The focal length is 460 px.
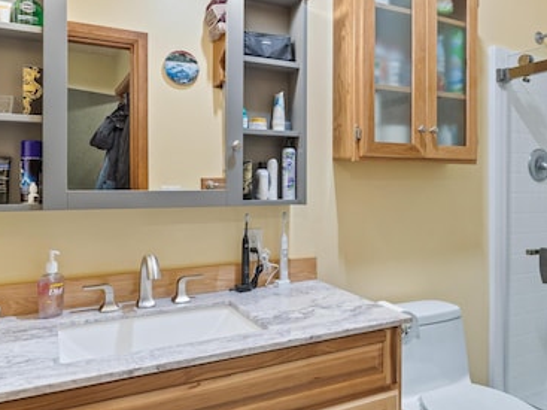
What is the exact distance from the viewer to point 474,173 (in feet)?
6.94

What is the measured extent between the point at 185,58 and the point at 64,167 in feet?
1.62

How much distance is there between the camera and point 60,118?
4.26 ft

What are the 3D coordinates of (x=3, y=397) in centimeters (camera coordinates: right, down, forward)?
(-49, 35, 90)

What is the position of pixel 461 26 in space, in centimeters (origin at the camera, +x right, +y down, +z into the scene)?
(77, -73, 181)

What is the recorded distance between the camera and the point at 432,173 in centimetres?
201

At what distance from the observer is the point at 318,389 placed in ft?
3.89

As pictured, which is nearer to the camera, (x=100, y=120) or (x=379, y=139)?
(x=100, y=120)

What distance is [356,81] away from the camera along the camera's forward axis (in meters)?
1.65

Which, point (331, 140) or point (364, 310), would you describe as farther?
point (331, 140)

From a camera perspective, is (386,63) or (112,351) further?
(386,63)

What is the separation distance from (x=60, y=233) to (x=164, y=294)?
37 cm

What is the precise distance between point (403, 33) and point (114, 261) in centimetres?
131

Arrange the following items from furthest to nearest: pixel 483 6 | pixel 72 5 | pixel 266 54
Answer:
pixel 483 6
pixel 266 54
pixel 72 5

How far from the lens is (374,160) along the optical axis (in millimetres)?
1757

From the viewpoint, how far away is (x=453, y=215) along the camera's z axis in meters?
2.07

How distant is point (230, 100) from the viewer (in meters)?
1.49

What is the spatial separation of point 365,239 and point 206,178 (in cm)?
74

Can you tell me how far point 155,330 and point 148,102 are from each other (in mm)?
688

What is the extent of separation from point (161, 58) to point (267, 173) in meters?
0.49

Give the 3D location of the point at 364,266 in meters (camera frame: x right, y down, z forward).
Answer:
(0.38, 0.25, 1.88)

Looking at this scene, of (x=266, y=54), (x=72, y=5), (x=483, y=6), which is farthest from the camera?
(x=483, y=6)

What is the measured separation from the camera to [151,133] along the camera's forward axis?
1456 millimetres
